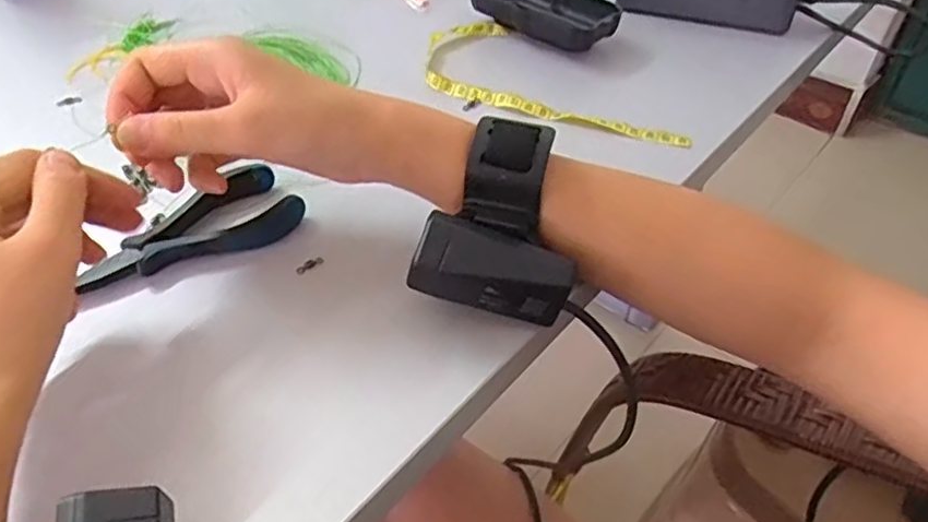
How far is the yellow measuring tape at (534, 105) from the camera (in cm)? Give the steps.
Edge pixels: (423, 73), (691, 140)
Actual span: about 18.5 cm
Apparent span = sqrt((691 - 423)^2 + (140 - 73)^2) = 276 px
Focal length: about 690 px
Depth = focal length * actual span / apparent span = 690 * 18.5 / 276 = 46.2 cm
